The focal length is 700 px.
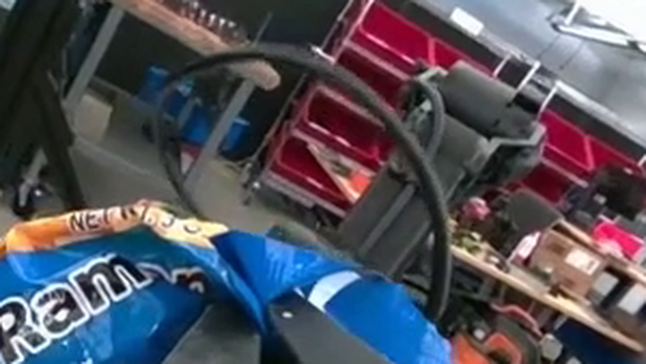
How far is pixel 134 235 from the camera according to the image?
106 millimetres

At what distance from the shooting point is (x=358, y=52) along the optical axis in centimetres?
436.9

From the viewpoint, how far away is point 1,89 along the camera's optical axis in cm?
48.4

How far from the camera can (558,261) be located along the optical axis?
3777mm

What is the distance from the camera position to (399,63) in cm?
443.4

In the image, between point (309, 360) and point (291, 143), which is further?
point (291, 143)

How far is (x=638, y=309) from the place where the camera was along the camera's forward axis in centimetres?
390.5

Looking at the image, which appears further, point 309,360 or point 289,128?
point 289,128

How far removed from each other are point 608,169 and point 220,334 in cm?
503.5

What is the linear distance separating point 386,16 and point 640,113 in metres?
2.081

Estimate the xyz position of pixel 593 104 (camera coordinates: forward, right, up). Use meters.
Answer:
(5.232, 1.797, 0.527)

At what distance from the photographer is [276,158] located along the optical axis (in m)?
4.394

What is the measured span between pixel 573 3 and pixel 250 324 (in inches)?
215.73

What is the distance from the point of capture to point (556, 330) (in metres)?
4.004

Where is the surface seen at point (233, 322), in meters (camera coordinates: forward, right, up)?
(0.090, -0.012, -0.018)

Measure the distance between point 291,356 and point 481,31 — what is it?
4.905 m

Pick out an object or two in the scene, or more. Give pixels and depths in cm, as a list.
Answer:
- blue packet (222, 287): 9.7 cm

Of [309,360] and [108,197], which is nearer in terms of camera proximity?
[309,360]
